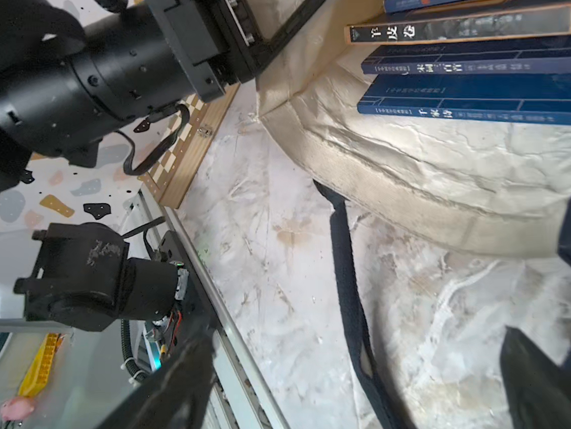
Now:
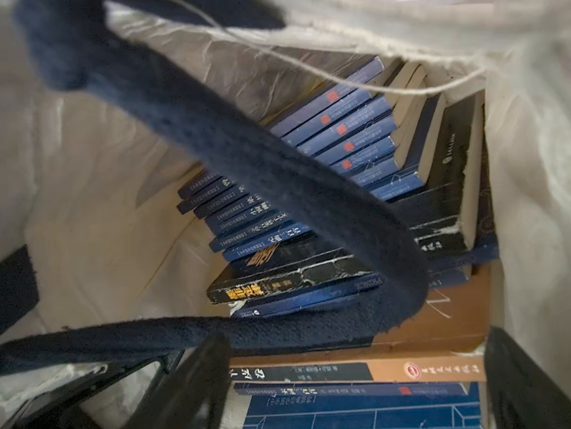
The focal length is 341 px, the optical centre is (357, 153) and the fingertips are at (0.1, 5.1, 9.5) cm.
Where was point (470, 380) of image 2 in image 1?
out of view
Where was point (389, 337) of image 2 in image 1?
out of view
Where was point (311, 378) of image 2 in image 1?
[477, 32]
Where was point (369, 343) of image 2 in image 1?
out of view
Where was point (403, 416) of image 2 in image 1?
[557, 105]
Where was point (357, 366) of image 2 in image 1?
[553, 14]
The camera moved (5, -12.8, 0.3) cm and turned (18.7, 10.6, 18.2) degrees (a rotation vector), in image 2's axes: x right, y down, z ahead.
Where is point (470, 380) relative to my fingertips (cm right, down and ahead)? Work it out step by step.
Match in image 1: out of view, so can't triangulate
Depth by eye ≈ 15.2 cm
Right of the camera ≈ 5.0 cm
Down from the camera ≈ 9.4 cm
Offset = (right, down, depth) - fingertips = (5.0, 9.4, 15.2) - (0.1, 5.1, 9.5) = (4.9, 4.3, 5.7) cm
If I closed now, would that point be between the fingertips? no
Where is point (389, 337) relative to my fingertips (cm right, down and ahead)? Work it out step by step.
Match in image 1: out of view, so can't triangulate
Depth by eye ≈ 17.6 cm
Right of the camera ≈ 1.6 cm
Down from the camera ≈ 8.8 cm
Offset = (right, down, depth) - fingertips = (1.6, 8.8, 17.6) - (0.1, 5.1, 9.5) = (1.5, 3.7, 8.1) cm
If I closed now, would that point be between the fingertips? no
